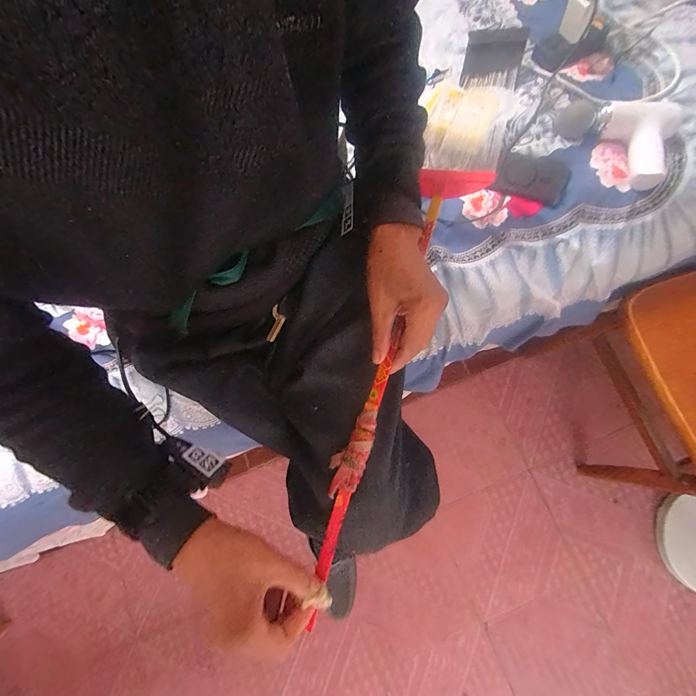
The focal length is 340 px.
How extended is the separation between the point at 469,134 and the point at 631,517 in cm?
106.9

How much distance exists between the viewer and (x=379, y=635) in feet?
2.982

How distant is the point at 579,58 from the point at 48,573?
1815mm

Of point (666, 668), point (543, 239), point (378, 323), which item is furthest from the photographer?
point (666, 668)

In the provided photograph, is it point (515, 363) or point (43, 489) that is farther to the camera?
point (515, 363)

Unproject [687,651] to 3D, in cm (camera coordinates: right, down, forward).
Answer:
(87.3, 77.9, 86.7)

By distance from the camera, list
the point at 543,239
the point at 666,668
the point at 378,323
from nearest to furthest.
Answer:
the point at 378,323 < the point at 543,239 < the point at 666,668

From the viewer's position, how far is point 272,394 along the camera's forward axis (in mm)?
438

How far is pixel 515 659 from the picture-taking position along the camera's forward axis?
34.61 inches

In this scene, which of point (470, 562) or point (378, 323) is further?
point (470, 562)

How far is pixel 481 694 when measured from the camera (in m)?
0.865

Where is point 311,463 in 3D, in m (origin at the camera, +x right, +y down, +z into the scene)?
(-0.041, 0.129, 0.376)

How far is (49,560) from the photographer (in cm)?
103.0

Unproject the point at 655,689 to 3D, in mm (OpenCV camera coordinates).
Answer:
(779, 865, 853)

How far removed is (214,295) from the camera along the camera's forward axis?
38.8cm

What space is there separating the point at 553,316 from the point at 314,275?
16.48 inches

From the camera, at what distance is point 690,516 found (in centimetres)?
86.8

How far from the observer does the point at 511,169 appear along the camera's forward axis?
0.565m

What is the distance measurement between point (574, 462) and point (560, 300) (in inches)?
24.77

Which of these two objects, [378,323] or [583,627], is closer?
[378,323]

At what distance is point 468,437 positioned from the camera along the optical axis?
3.336 feet

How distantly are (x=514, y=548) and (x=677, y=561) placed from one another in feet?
1.333

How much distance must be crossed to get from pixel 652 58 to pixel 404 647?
4.516 feet
